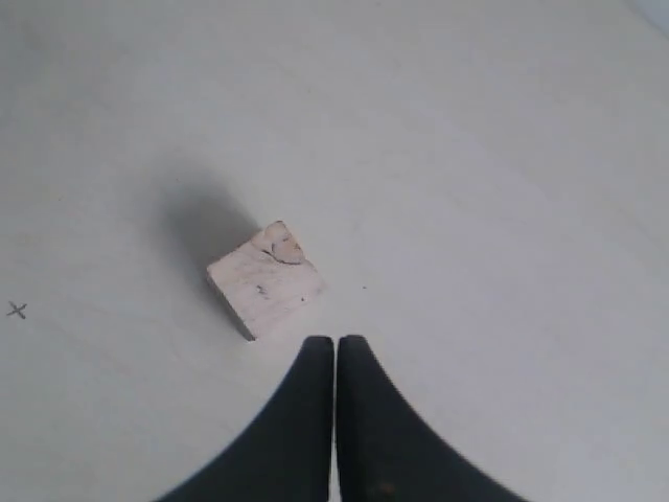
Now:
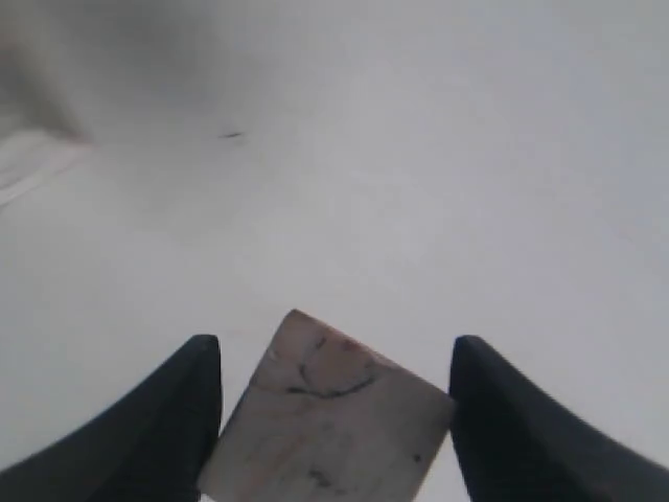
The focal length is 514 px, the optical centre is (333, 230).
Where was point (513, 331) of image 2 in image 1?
hidden
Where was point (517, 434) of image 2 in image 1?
on the gripper
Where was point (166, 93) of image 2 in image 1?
out of view
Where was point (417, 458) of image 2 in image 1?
moved
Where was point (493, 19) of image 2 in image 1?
[234, 158]
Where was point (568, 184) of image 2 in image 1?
[326, 266]
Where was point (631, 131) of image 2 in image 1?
[359, 215]
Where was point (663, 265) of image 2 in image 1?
[412, 306]
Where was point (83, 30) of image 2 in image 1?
out of view
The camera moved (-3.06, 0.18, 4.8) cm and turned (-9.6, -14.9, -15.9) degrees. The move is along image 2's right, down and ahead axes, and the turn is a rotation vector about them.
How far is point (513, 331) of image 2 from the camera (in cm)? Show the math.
Match in image 1: hidden, so can't triangulate
Depth: about 21.7 cm
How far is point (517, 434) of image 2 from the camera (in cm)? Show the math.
Match in image 1: it moves with the camera, so can't triangulate
Depth: about 8.3 cm
